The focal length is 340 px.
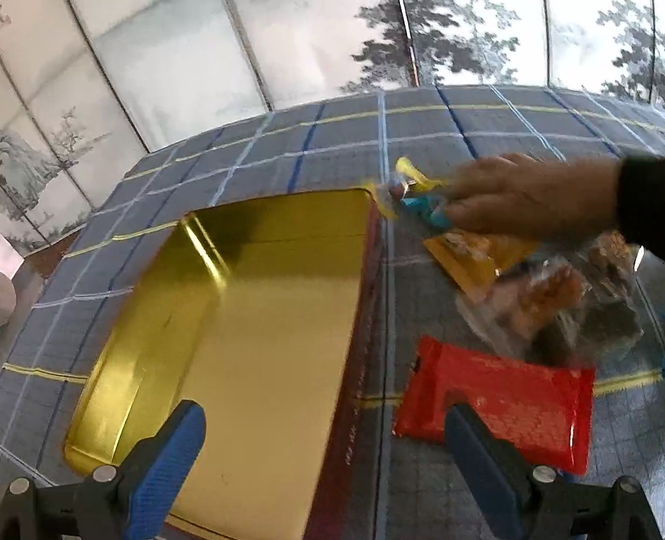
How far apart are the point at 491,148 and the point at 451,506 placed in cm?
34.4

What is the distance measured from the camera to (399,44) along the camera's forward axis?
819mm

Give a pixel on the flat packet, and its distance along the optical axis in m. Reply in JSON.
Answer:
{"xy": [500, 407], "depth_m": 0.146}

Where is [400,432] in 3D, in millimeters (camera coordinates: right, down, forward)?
(36, 84, 158)

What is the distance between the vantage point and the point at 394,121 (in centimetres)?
42.5

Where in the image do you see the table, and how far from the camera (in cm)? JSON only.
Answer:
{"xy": [440, 121], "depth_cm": 40.0}

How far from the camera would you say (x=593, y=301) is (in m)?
0.160

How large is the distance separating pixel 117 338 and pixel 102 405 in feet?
0.171

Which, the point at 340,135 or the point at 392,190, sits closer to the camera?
the point at 392,190

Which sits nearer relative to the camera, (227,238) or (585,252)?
(585,252)

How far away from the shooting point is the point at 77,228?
1390 millimetres

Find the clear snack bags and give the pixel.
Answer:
(561,302)

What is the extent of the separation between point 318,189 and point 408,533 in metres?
0.307

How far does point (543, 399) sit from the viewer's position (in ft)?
0.461

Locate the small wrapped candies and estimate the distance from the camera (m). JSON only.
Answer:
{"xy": [413, 193], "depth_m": 0.276}

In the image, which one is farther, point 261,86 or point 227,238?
point 261,86

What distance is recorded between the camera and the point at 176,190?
1.475 feet

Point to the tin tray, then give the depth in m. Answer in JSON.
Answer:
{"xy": [242, 368], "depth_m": 0.214}

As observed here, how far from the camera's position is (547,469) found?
0.198ft

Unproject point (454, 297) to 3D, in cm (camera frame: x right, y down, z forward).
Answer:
(8.1, 1.7, 21.2)

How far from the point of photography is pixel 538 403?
140mm

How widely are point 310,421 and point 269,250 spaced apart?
15.8 cm
